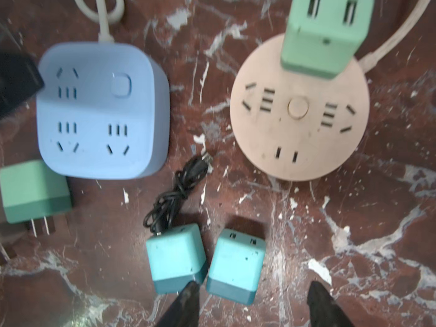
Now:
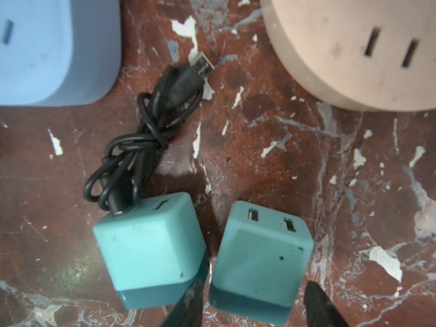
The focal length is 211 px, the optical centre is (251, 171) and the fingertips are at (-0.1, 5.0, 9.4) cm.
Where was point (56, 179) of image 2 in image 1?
[122, 217]
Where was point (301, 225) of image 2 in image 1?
[260, 242]
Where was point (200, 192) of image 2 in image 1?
[204, 224]
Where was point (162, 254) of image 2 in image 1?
[182, 256]
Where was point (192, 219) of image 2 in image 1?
[199, 238]
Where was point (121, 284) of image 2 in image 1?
[157, 276]
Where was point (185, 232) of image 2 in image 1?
[195, 244]
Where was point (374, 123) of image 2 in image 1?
[299, 184]
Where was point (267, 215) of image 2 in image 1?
[241, 236]
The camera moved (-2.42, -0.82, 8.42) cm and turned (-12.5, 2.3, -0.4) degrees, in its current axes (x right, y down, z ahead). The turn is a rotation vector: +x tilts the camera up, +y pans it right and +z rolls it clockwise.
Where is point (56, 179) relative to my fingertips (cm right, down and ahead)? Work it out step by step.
Match in image 1: (122, 217)
Lens distortion: small
Corrected for the turn = (122, 217) rotated by (12.5, -2.3, 0.4) degrees = (113, 170)
Shift in x = 113 − 56 = 57 px
Pixels from centre = 113 − 251 = -138 px
Depth = (focal length × move right − pixels from centre × move ahead) / shift = (211 × (-2.42) − (-138) × 8.42) / 57 = (-510.62 − (-1161.96)) / 57 = 651.34 / 57 = 11.4 cm
Right of the camera = (x − centre x) × depth / focal length = (56 − 251) × 11.4 / 211 = -10.5 cm
Down from the camera = (y − centre y) × depth / focal length = (179 − 171) × 11.4 / 211 = 0.4 cm
From the fingertips = (right, down, depth) − fingertips = (-10.5, 0.4, 11.4) − (-0.1, 5.0, 9.4) = (-10.4, -4.6, 2.0) cm
If I closed now, would that point be between the fingertips? no
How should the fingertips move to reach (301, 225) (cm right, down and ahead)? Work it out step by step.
Match in image 1: (260, 242)
Lens distortion: small
Corrected for the turn = (260, 242) rotated by (12.5, -2.3, 0.4) degrees = (251, 194)
Shift in x = 251 − 301 = -50 px
Pixels from centre = 251 − 251 = 0 px
Depth = (focal length × move right − pixels from centre × move ahead) / shift = (211 × (-2.42) − 0 × 8.42) / (-50) = (-510.62 − 0) / (-50) = -510.62 / (-50) = 10.2 cm
Right of the camera = (x − centre x) × depth / focal length = (301 − 251) × 10.2 / 211 = 2.4 cm
Down from the camera = (y − centre y) × depth / focal length = (225 − 171) × 10.2 / 211 = 2.6 cm
From the fingertips = (right, down, depth) − fingertips = (2.4, 2.6, 10.2) − (-0.1, 5.0, 9.4) = (2.5, -2.4, 0.8) cm
If I closed now, would that point be between the fingertips? no
